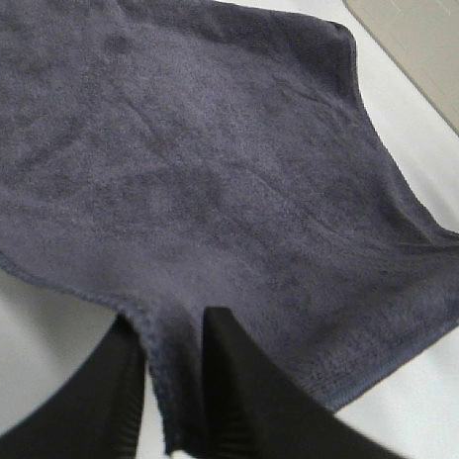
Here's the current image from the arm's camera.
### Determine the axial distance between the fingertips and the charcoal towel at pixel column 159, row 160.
Approx. 18 centimetres.

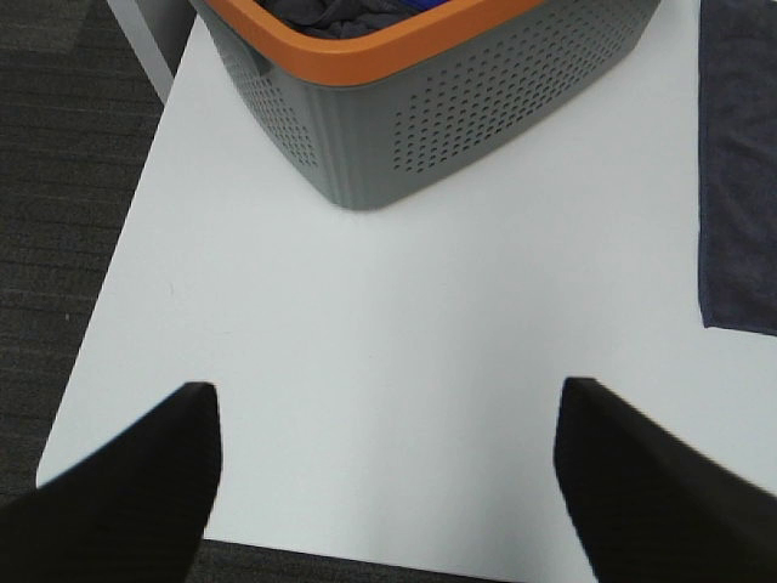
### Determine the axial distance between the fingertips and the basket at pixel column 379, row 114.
Approx. 27 centimetres.

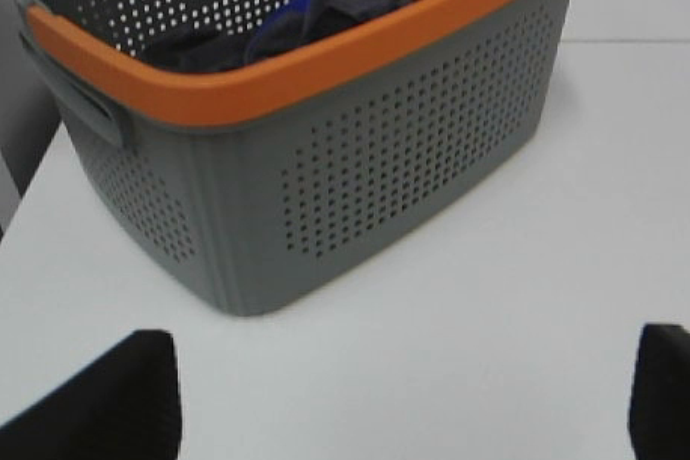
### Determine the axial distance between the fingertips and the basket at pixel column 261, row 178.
Approx. 28 centimetres.

